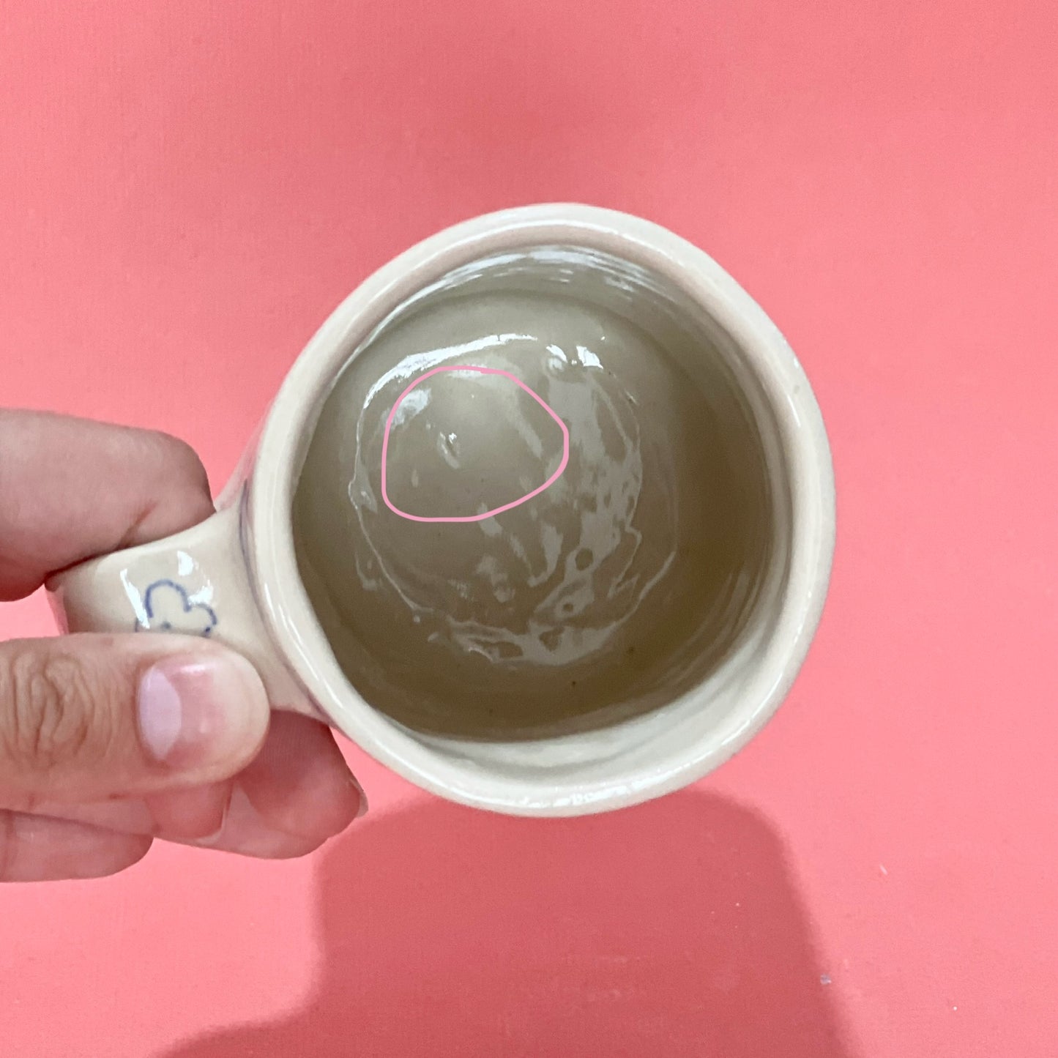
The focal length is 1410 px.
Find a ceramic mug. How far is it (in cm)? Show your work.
Location: (545, 766)
Edges: (58, 613), (831, 501)
Apparent size = sqrt((831 - 58)**2 + (613 - 501)**2) = 781 px
Actual size ~ 10.8 cm
Depth = focal length * actual size / apparent size = 1410 * 10.8 / 781 = 19.5 cm
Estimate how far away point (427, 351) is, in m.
0.249
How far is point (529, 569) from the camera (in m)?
0.253
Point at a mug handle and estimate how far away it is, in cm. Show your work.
Location: (181, 599)
Edges: (56, 573), (325, 717)
Apparent size = sqrt((325 - 56)**2 + (717 - 573)**2) = 305 px
Actual size ~ 4.5 cm
Depth = focal length * actual size / apparent size = 1410 * 4.5 / 305 = 20.8 cm
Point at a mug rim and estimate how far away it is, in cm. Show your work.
Location: (302, 419)
Edges: (294, 668), (781, 334)
Apparent size = sqrt((781 - 294)**2 + (668 - 334)**2) = 591 px
Actual size ~ 8.1 cm
Depth = focal length * actual size / apparent size = 1410 * 8.1 / 591 = 19.3 cm
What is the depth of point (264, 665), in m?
0.205
